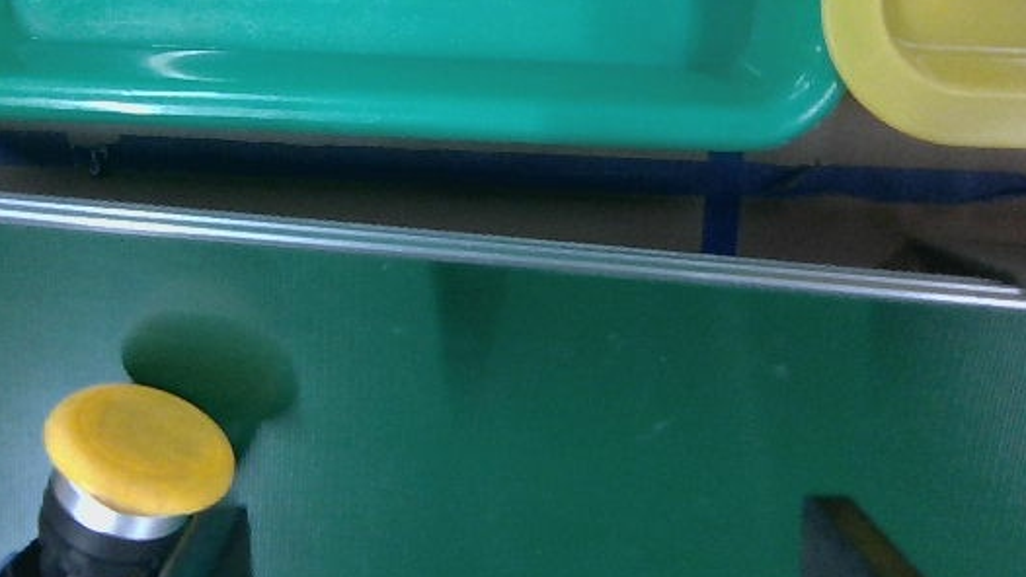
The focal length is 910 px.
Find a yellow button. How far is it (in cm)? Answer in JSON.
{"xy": [129, 443], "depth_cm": 19.2}
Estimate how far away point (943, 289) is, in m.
0.191
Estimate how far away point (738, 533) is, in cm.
19.7
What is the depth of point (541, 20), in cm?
25.1
